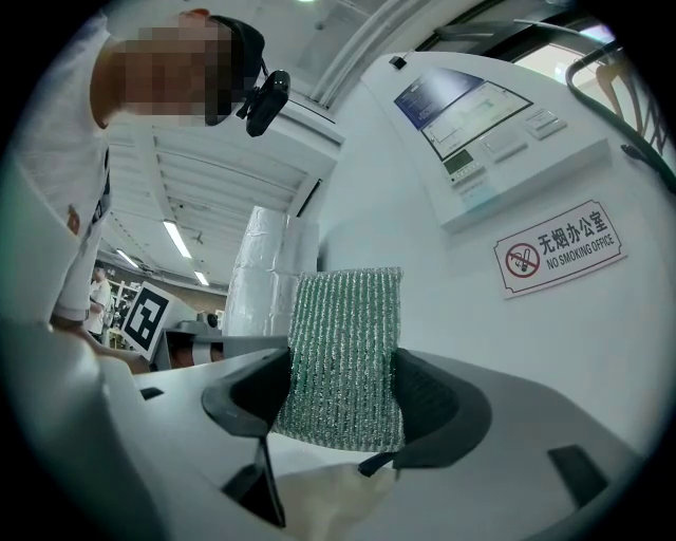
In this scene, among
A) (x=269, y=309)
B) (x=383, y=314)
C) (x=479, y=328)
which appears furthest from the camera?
(x=269, y=309)

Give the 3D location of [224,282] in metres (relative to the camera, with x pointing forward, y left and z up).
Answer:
(4.331, 3.643, -0.369)

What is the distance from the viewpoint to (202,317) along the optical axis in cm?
15.1

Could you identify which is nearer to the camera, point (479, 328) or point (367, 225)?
point (479, 328)

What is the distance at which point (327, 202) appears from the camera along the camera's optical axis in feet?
3.54

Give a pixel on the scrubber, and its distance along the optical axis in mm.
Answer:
(344, 356), 86 mm

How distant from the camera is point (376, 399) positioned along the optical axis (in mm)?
72

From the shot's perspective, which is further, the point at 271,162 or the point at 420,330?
the point at 271,162

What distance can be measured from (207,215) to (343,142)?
212.7 centimetres

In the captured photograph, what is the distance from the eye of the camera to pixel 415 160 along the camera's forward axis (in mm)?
418

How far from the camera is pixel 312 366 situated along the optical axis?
0.278ft

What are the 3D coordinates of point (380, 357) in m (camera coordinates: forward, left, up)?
(0.084, -0.023, -0.050)

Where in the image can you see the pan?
(335, 505)

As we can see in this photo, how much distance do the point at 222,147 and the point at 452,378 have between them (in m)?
2.00

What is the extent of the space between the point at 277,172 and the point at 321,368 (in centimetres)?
187.3

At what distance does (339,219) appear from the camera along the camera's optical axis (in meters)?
0.85

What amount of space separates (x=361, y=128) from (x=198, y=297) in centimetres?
577.2

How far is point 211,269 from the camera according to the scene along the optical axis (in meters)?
3.55

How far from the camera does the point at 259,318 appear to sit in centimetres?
54.1
